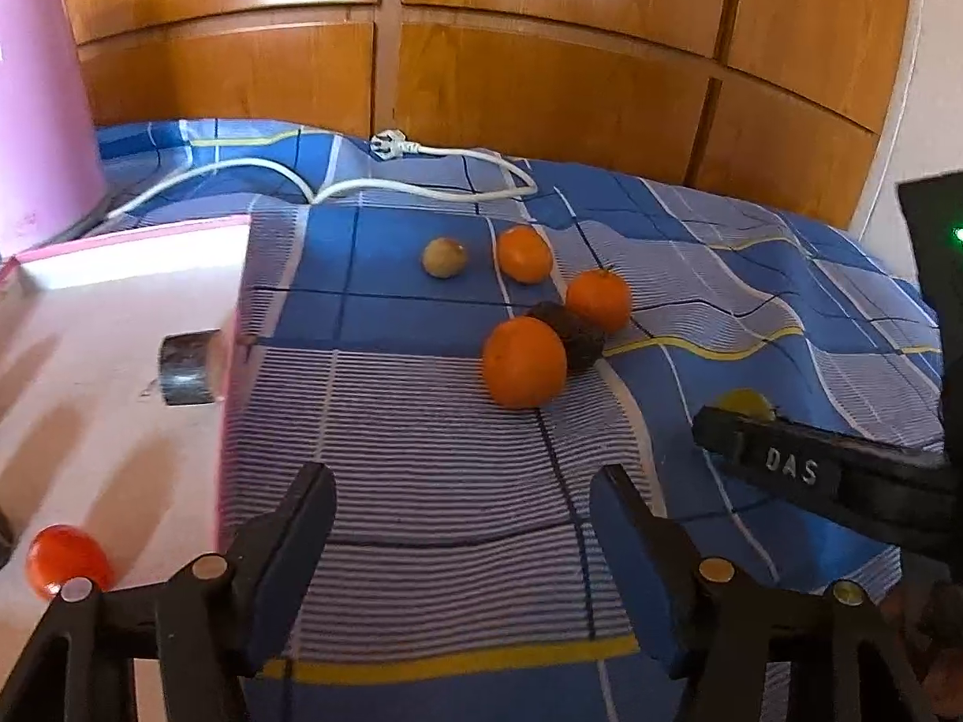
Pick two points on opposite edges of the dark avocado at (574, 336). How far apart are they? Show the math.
Physical span ≈ 3.9 cm
Edge pixels: (547, 301), (595, 362)
Span in the image = √((595 − 547)² + (362 − 301)²) = 78 px
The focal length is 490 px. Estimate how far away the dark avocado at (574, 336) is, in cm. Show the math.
Distance = focal length × physical span ÷ span in the image = 490 × 3.9 ÷ 78 = 24.5 cm
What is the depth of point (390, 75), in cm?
44.2
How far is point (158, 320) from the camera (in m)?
0.22
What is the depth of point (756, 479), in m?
0.12
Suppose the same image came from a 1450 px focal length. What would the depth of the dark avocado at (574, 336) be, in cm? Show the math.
Distance = focal length × physical span ÷ span in the image = 1450 × 3.9 ÷ 78 = 72.5 cm
